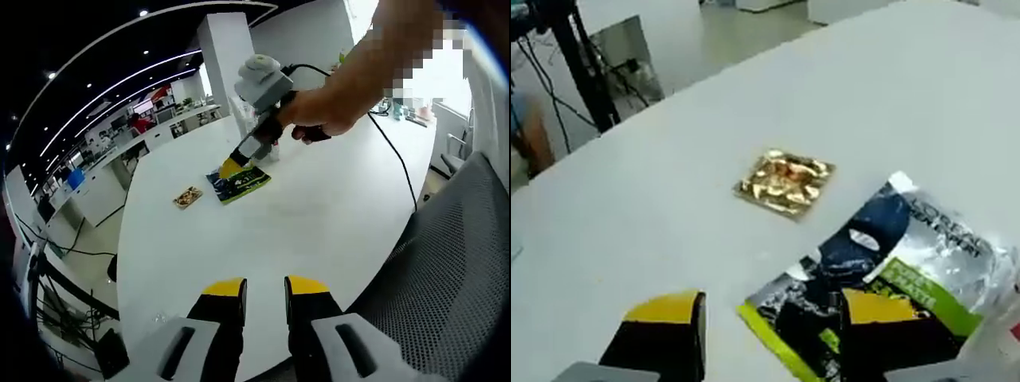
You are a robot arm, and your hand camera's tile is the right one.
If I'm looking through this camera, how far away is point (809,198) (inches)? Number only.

9.5

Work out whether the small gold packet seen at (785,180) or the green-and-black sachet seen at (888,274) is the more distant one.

small gold packet

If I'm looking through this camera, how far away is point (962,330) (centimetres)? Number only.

14.6

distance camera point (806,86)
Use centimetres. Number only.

36.1

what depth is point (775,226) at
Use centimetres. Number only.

22.9

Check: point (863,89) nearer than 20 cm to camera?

no

